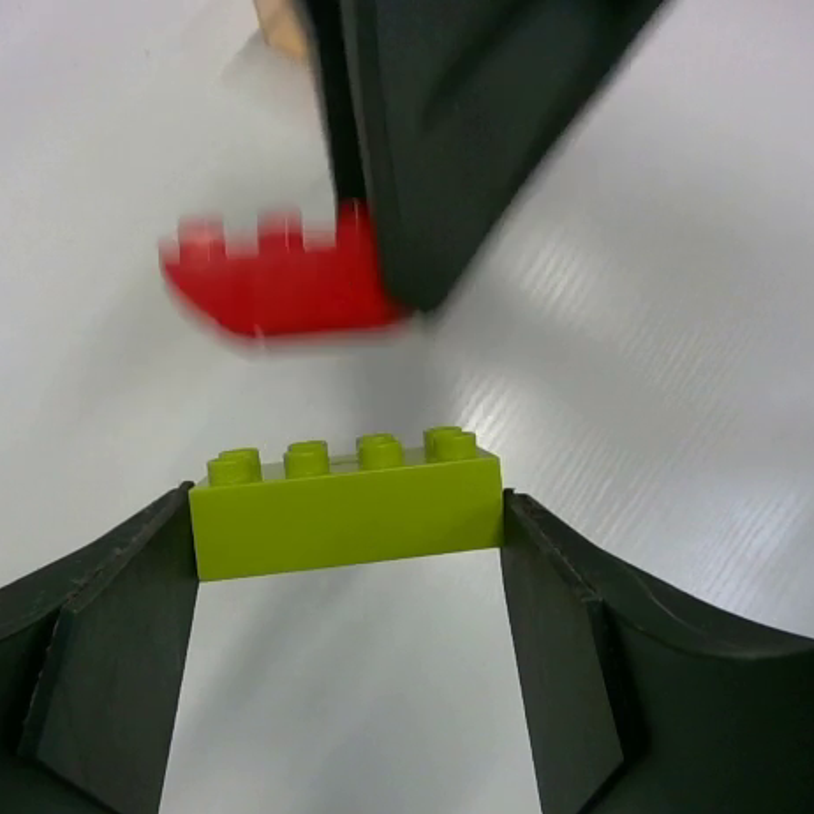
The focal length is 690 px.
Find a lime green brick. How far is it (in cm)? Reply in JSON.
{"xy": [342, 511], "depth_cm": 13.9}
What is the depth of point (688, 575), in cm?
32.7
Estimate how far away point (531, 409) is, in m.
0.344
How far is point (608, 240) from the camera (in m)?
0.361
